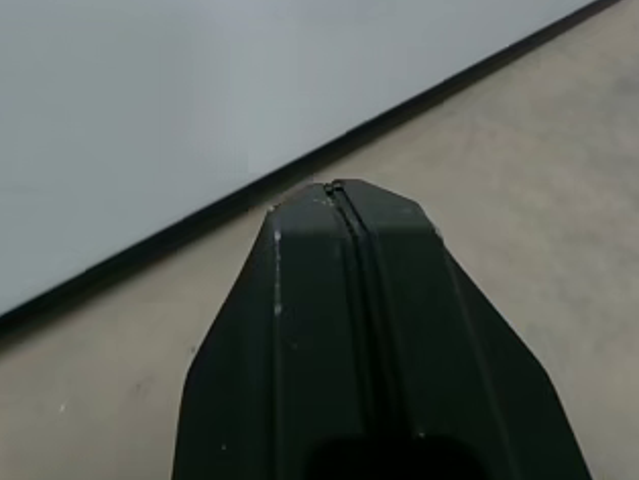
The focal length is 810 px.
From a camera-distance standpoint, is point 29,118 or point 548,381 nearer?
point 548,381

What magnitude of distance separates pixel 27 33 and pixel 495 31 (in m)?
0.15

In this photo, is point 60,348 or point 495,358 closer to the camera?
point 495,358

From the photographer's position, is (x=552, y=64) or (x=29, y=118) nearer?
(x=29, y=118)

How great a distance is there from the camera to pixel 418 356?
0.215ft

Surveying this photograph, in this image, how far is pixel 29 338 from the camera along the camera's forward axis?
15.2cm

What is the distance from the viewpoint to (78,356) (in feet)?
0.49

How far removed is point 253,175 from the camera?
0.18 metres

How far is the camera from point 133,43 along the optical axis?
0.459 feet

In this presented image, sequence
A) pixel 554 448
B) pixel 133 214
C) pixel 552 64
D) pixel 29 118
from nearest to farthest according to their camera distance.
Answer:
pixel 554 448
pixel 29 118
pixel 133 214
pixel 552 64

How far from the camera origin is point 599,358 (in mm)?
164

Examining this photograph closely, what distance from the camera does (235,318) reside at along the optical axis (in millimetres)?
72

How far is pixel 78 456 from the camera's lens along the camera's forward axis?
5.34 inches

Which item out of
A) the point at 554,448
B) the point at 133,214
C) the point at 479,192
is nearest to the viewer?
the point at 554,448

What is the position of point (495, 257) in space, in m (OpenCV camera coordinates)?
(0.038, 0.003, 0.183)

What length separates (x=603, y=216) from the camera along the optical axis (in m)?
0.20

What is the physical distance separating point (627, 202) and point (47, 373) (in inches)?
5.52

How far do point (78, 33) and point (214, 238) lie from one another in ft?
0.20

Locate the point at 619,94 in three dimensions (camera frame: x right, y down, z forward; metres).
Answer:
(0.088, -0.043, 0.240)

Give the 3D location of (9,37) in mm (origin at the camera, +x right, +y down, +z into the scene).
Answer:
(-50, -32, 122)

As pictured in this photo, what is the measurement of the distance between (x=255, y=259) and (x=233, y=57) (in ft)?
0.30

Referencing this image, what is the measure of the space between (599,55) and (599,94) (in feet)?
0.08
